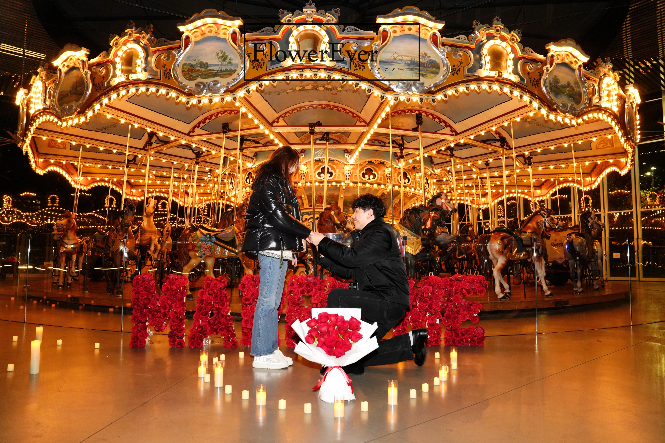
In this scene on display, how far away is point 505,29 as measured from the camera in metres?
6.62

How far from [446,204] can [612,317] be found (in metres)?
3.02

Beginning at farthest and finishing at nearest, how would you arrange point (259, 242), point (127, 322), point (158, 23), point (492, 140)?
point (158, 23)
point (492, 140)
point (127, 322)
point (259, 242)

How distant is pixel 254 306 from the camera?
178 inches

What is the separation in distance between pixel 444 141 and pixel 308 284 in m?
7.01

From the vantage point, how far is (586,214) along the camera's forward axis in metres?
10.4

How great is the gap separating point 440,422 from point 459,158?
34.8ft

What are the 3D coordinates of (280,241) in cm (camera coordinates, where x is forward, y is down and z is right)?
(365, 16, -40)

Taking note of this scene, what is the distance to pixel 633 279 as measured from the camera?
25.6 feet

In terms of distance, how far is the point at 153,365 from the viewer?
3.80m

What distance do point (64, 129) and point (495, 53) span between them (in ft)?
27.6

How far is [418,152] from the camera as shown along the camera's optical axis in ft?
38.0

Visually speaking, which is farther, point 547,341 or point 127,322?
point 127,322

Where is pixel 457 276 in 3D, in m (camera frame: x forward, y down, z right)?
(4.80, 0.56, 1.28)

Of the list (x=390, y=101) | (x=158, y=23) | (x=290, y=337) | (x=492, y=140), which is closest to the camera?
(x=290, y=337)

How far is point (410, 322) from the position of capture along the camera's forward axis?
4556 millimetres

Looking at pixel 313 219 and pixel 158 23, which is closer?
pixel 313 219

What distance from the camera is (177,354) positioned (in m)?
4.22

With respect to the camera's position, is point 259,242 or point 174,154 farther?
point 174,154

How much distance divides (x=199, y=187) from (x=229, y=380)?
47.9 ft

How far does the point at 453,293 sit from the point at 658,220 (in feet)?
48.6

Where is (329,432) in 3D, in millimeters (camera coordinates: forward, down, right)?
(2376, 1071, -14)

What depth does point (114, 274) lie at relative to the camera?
891 cm
